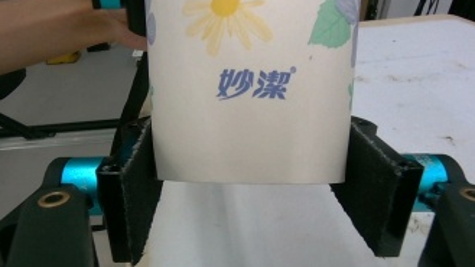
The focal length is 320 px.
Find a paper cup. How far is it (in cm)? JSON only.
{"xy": [253, 41], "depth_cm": 7.6}
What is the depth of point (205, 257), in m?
0.192
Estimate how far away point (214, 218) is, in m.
0.216
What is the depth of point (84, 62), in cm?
207.2
